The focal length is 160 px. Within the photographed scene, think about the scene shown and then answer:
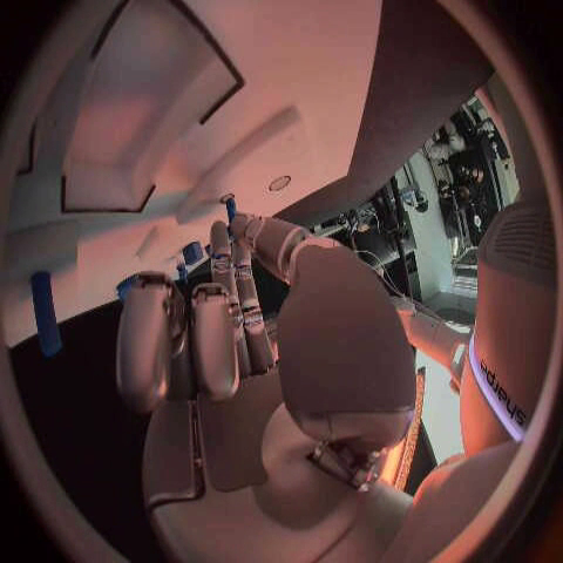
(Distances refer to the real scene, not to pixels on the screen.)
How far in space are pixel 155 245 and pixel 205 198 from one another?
70 millimetres

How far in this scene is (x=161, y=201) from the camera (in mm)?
82

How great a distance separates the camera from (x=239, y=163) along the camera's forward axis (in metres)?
0.089

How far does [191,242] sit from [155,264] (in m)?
0.061

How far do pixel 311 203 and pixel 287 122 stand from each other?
21.9 centimetres

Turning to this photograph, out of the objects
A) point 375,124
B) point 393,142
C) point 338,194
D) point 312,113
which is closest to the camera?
point 312,113

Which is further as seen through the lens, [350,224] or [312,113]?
[350,224]

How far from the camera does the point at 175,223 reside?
0.115 meters

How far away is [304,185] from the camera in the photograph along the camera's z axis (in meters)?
0.181

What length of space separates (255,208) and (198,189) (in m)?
0.087

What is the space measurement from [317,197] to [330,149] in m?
0.148

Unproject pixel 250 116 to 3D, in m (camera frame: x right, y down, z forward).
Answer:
(-0.014, -0.067, 0.062)

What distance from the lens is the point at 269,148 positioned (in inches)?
3.53

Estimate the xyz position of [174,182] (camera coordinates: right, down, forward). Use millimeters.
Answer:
(-62, -48, 75)

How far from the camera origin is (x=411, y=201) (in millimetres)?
1047

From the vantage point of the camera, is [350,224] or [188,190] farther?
[350,224]

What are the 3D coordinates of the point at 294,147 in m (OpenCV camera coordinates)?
(0.013, -0.080, 0.100)

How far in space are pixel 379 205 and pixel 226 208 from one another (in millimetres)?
648

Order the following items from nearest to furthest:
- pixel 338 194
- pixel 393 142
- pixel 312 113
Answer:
pixel 312 113, pixel 393 142, pixel 338 194

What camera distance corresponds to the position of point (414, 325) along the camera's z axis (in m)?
0.363

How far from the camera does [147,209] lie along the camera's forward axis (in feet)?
0.263

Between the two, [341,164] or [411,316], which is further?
[411,316]

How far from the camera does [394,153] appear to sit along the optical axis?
17.6 cm
